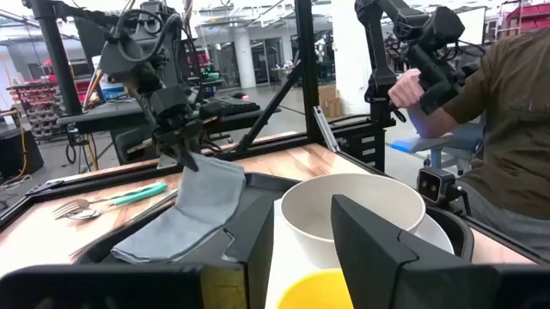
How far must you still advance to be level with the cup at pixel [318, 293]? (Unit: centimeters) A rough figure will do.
6 centimeters
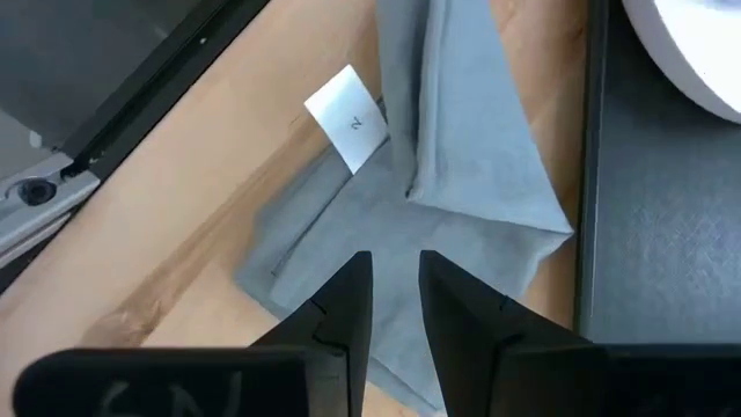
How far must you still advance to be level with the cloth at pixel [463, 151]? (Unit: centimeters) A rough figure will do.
9 centimeters
